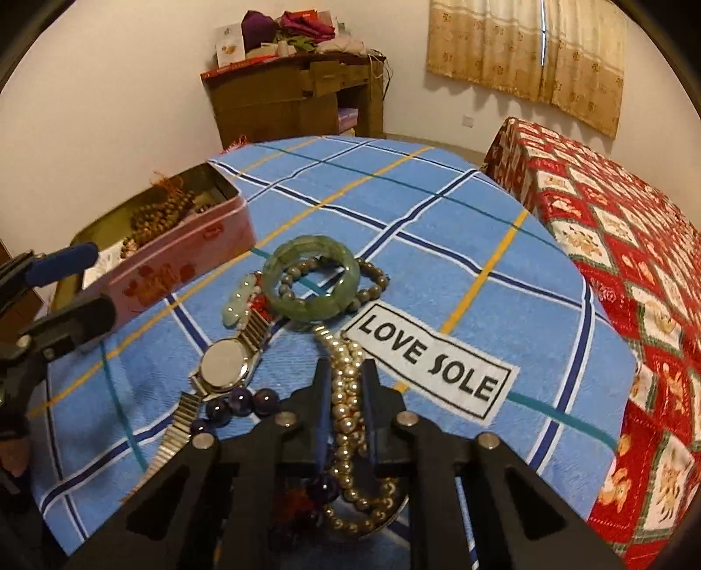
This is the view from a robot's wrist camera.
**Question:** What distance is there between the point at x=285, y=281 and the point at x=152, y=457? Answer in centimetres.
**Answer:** 13.8 cm.

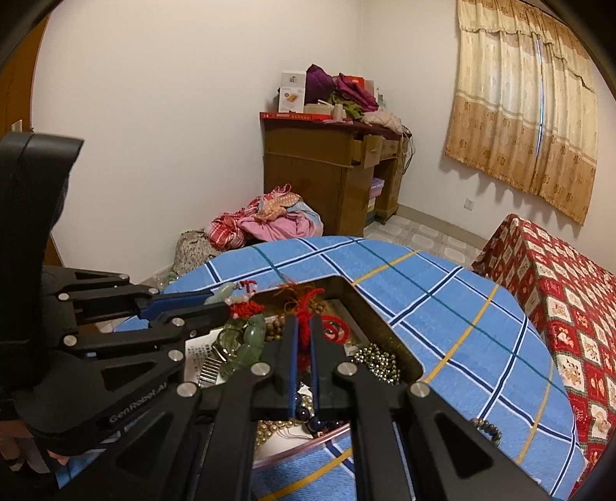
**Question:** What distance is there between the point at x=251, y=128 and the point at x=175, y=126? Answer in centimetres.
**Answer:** 46.6 cm.

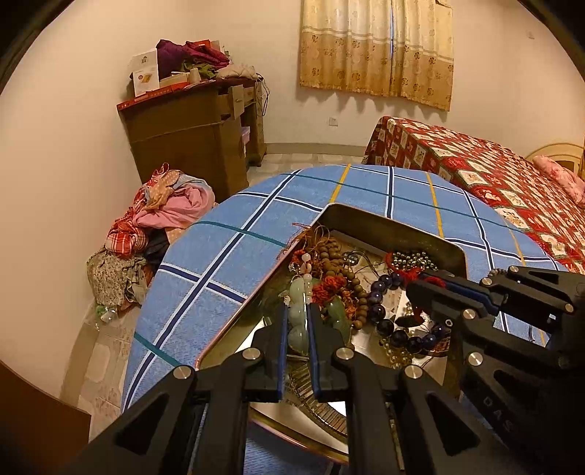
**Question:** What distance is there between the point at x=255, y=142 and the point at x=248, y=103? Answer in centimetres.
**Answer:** 39.4 cm.

